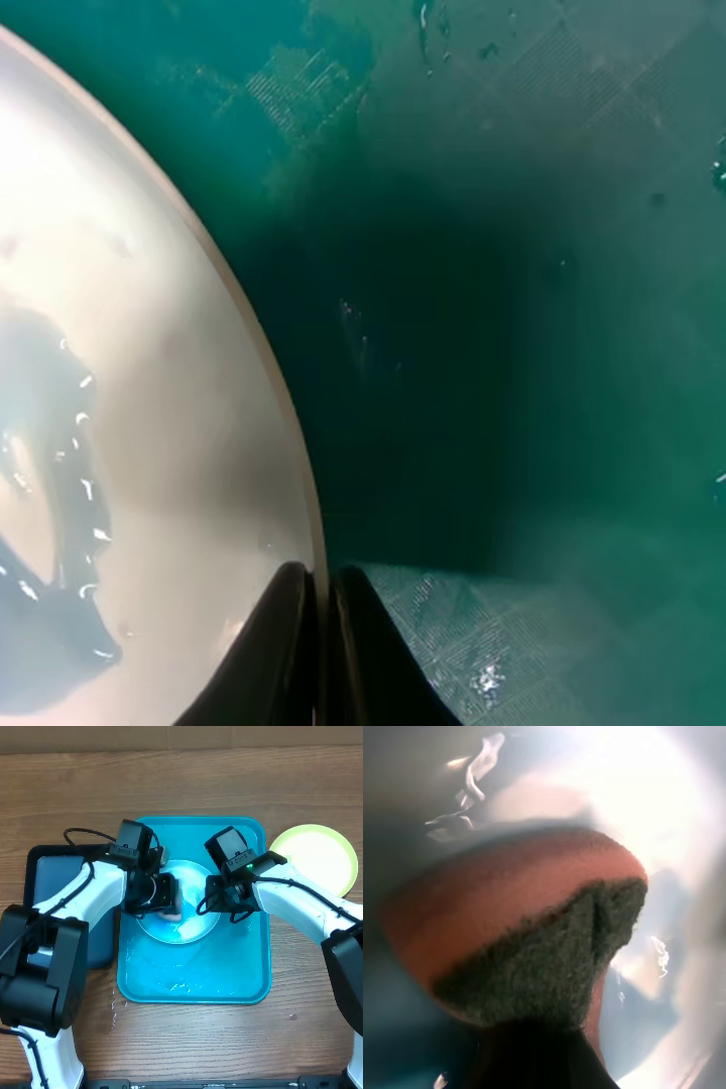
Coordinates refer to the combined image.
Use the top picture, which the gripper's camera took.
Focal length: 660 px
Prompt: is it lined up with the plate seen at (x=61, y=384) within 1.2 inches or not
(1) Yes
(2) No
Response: 2

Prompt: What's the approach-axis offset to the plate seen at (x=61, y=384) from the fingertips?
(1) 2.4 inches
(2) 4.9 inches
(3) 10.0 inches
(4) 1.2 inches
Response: 4

